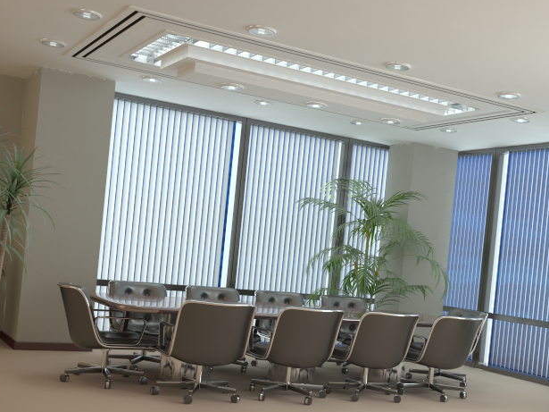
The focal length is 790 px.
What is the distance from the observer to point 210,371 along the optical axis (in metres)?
7.46

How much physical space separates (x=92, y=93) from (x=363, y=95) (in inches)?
121

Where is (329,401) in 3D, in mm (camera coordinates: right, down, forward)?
(500, 1776, 7032)

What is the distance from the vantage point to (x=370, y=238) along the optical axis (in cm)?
1110

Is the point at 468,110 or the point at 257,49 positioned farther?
the point at 468,110

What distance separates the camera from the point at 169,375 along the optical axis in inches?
287

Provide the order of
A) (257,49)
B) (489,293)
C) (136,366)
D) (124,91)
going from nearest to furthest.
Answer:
(257,49) < (136,366) < (124,91) < (489,293)

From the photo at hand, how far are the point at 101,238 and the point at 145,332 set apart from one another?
2.35 meters

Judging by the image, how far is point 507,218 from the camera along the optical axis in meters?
10.6

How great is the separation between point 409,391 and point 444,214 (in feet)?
12.7

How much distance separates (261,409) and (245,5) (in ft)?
10.4

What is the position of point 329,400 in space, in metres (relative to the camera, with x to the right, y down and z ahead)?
(0.50, 1.78, 7.08)

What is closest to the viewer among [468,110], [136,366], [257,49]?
[257,49]

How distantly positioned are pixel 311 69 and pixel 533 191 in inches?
163

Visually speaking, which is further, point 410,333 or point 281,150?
point 281,150

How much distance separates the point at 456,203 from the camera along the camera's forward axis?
11.5 metres

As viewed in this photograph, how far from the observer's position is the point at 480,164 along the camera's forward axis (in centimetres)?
1120

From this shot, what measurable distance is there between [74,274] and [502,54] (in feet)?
17.0

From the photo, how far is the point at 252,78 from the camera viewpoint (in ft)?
24.8

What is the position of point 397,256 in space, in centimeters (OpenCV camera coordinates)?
(174, 71, 1104)

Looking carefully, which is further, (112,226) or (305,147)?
(305,147)

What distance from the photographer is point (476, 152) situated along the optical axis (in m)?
11.1

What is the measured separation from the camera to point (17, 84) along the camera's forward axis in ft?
31.2
